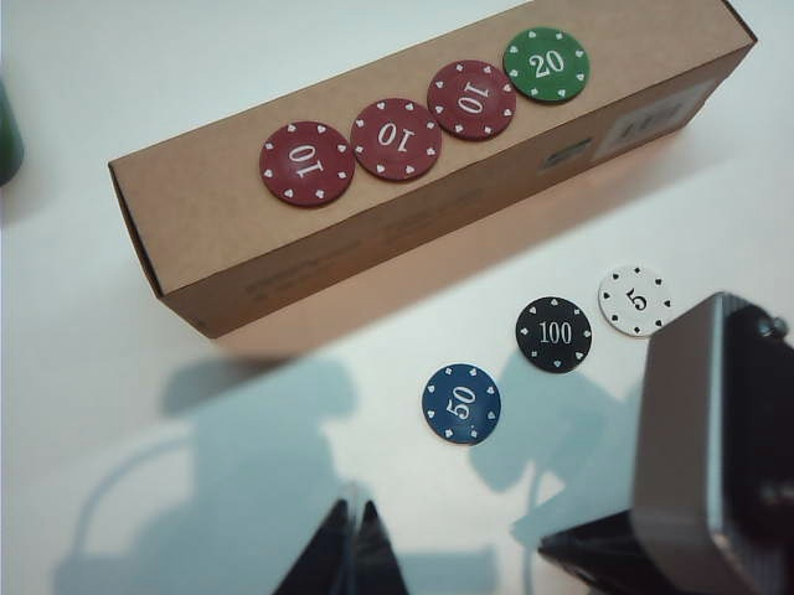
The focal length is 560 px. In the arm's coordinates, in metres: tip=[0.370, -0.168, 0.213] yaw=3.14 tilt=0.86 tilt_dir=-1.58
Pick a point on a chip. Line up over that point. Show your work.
Chip: at (462, 403)
Spot straight below the gripper: (381, 514)
Offset right in the image ≈ 0.038 m
Offset up in the image ≈ 0.052 m
Image right, in the arm's axes = (cos(yaw), sin(yaw)) = (cos(3.14), sin(3.14)) = (-1.000, 0.002)
Image up, in the arm's axes = (-sin(yaw), cos(yaw)) = (-0.002, -1.000)
Move = offset right · image right + offset up · image up = 0.038 · (-1.000, 0.002) + 0.052 · (-0.002, -1.000) = (-0.038, -0.052) m
Target = tip + move = (0.370, -0.168) + (-0.038, -0.052) = (0.332, -0.220) m
Distance to move = √((-0.038)² + (-0.052)²) = 0.064 m
Already lined up (within 0.02 m)? 0.064 ≥ 0.02, so no
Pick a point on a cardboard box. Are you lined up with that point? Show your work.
Cardboard box: at (230, 254)
Spot straight below the gripper: (381, 514)
Offset right in the image ≈ -0.061 m
Offset up in the image ≈ 0.096 m
Image right, in the arm's axes = (cos(yaw), sin(yaw)) = (cos(3.14), sin(3.14)) = (-1.000, 0.002)
Image up, in the arm's axes = (-sin(yaw), cos(yaw)) = (-0.002, -1.000)
Move = offset right · image right + offset up · image up = -0.061 · (-1.000, 0.002) + 0.096 · (-0.002, -1.000) = (0.061, -0.096) m
Target = tip + move = (0.370, -0.168) + (0.061, -0.096) = (0.431, -0.264) m
Distance to move = √(0.061² + (-0.096)²) = 0.114 m
Lined up (within 0.02 m)? 0.114 ≥ 0.02, so no
